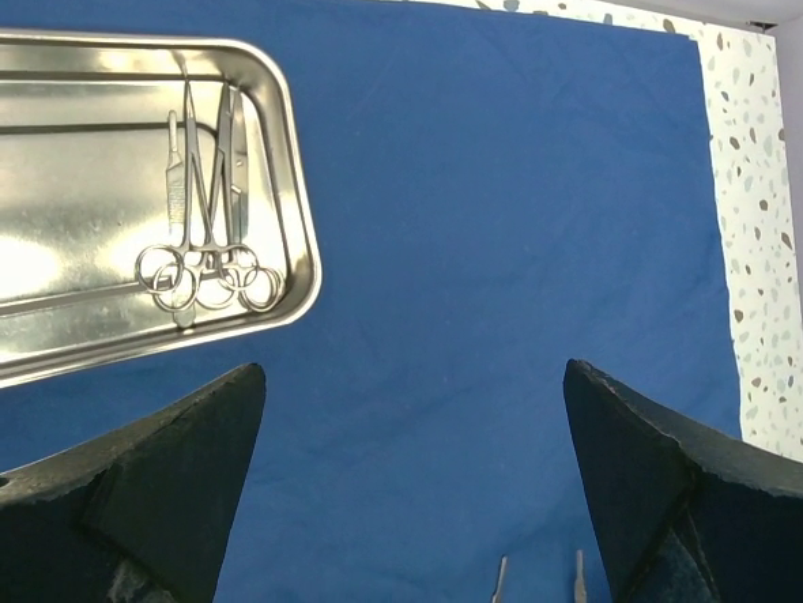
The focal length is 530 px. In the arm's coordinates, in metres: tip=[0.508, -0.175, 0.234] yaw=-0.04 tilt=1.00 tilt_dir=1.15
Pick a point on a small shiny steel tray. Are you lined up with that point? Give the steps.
Small shiny steel tray: at (98, 125)
Going straight down, the gripper lands at: (257, 334)
Error right in the image ≈ -0.089 m
Error up in the image ≈ 0.118 m
Image right, in the arm's axes = (cos(yaw), sin(yaw)) = (cos(-0.04), sin(-0.04)) = (0.999, -0.040)
Image up, in the arm's axes = (-sin(yaw), cos(yaw)) = (0.040, 0.999)
Move = error right × image right + error up × image up = -0.089 × (0.999, -0.040) + 0.118 × (0.040, 0.999) = (-0.084, 0.121) m
Target = tip + move = (0.508, -0.175) + (-0.084, 0.121) = (0.424, -0.054) m
Distance to move = √((-0.084)² + 0.121²) = 0.147 m
Lined up (within 0.02 m)? 0.147 ≥ 0.02, so no
